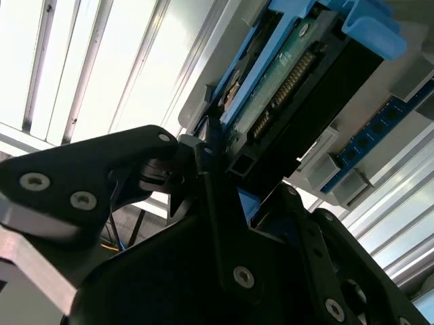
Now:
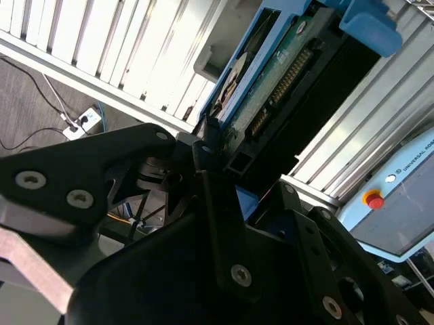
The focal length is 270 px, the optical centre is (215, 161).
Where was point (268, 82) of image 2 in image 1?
moved
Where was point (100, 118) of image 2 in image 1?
hidden
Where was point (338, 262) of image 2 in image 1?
on the gripper
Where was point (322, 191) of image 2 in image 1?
hidden
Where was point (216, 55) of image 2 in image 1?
hidden
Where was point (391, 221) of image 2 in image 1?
out of view
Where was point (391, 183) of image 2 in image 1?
out of view
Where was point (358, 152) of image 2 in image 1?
[430, 234]
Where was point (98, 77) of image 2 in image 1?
[28, 131]
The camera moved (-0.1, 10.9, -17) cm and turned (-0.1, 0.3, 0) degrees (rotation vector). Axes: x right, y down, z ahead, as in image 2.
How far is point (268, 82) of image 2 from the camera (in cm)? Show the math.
Match in image 1: it moved, so can't triangulate
Depth by eye ~ 11.9 cm
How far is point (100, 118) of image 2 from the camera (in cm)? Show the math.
Match in image 1: hidden, so can't triangulate
Depth by eye ~ 137.5 cm
